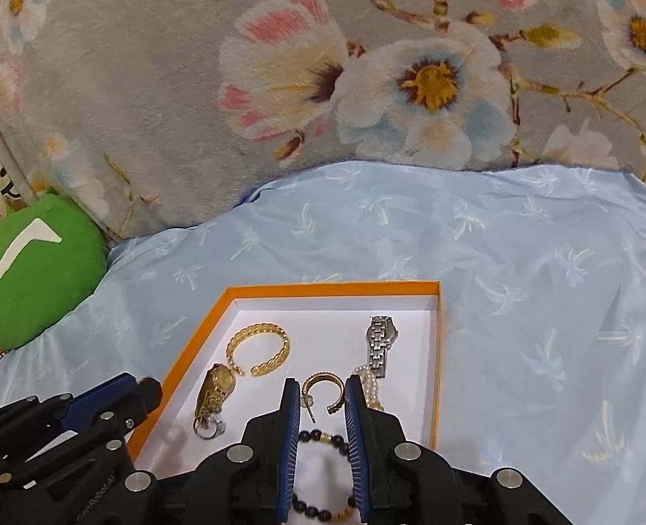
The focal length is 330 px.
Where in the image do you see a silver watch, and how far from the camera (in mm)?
[378,347], 241 mm

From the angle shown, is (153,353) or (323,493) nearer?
(323,493)

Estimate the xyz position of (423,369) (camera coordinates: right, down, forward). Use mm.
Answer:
(74, 77, 229)

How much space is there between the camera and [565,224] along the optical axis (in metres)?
0.282

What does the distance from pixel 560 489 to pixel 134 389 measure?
0.253 m

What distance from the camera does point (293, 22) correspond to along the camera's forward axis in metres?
0.303

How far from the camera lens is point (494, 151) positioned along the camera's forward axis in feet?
1.249

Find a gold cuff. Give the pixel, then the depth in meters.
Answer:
[260,348], 0.288 meters

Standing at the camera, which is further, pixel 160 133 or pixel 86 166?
pixel 86 166

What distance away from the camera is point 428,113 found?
0.359 metres

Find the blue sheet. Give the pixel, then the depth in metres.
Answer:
[564,322], 0.219 metres

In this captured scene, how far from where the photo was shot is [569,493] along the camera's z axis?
0.386 feet

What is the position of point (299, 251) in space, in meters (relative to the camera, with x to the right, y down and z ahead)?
(-0.026, -0.013, 0.376)

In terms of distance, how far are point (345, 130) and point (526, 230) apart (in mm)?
246

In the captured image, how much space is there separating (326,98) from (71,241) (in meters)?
0.508

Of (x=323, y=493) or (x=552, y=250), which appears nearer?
(x=323, y=493)

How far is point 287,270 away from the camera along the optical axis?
36.8 centimetres

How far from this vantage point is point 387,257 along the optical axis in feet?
1.078

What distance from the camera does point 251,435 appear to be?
8.2cm

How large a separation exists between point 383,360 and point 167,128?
1.373 ft
